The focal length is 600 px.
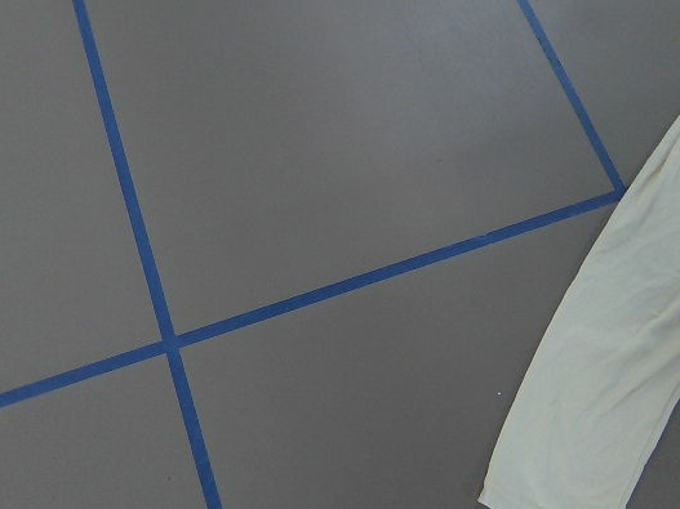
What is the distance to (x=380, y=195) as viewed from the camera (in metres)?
0.51

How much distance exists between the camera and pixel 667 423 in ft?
1.53

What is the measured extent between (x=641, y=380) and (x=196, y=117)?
1.388 feet

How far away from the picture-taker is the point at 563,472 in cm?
45.2

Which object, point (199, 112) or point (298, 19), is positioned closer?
point (199, 112)

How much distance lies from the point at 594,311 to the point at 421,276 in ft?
0.47

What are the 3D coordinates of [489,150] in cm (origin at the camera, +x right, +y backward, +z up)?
(13.1, -52.5, 9.2)

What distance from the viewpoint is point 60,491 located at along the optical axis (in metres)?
0.43

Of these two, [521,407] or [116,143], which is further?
[116,143]

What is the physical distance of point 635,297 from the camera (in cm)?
49.3

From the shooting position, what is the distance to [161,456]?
1.434 feet

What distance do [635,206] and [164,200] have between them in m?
0.40

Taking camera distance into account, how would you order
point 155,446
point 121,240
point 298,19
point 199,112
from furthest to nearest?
1. point 298,19
2. point 199,112
3. point 121,240
4. point 155,446

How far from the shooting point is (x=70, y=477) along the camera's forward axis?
0.43m

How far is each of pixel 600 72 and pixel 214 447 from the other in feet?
1.54

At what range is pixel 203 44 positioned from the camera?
0.54 m

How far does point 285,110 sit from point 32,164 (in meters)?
0.21

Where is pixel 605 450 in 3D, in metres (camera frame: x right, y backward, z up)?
(0.201, -0.458, -0.148)

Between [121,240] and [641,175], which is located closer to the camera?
[121,240]

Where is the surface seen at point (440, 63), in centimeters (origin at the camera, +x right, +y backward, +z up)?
(9.2, -54.6, 17.5)

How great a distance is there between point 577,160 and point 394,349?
0.777 ft

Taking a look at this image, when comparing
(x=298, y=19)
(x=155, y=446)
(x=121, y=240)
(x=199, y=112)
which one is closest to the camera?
(x=155, y=446)

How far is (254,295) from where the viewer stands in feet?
1.56
